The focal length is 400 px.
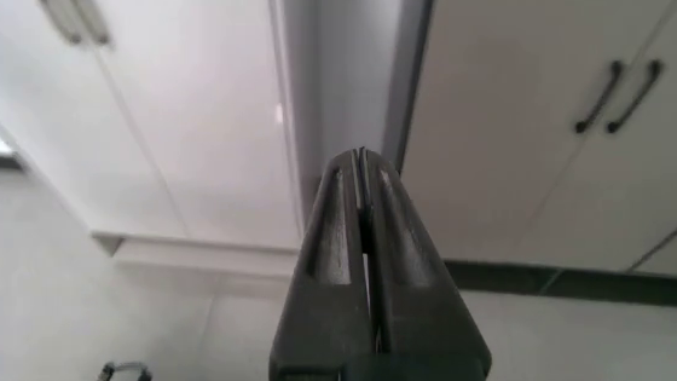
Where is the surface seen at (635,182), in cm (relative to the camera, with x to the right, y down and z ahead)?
(60.5, -1.7, 81.3)

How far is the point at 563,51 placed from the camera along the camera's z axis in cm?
57.4

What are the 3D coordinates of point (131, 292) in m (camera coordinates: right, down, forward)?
(-0.533, 0.261, 1.004)

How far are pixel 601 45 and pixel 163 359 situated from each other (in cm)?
107.1

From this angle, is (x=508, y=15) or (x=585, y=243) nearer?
(x=508, y=15)

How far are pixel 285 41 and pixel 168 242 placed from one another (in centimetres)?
73.3

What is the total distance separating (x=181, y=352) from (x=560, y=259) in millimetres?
1035

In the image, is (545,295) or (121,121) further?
(545,295)

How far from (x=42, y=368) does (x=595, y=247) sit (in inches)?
55.23

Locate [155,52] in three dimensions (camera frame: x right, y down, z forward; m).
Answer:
(-0.286, -0.215, 0.605)

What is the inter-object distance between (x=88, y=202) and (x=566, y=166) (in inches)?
44.21

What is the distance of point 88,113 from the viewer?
73.2 centimetres

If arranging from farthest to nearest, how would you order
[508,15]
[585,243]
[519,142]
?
1. [585,243]
2. [519,142]
3. [508,15]

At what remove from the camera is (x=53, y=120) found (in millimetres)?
753

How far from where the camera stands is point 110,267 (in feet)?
3.38

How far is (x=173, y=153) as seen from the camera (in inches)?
32.05

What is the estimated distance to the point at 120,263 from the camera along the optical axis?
1.04 metres

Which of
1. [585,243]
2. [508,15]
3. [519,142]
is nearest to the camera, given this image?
[508,15]

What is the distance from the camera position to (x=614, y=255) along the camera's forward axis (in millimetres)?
1076

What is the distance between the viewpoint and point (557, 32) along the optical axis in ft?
1.80

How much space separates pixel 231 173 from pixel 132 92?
10.08 inches

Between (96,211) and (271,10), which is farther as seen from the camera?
(96,211)

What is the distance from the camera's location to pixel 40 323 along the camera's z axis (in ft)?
3.15
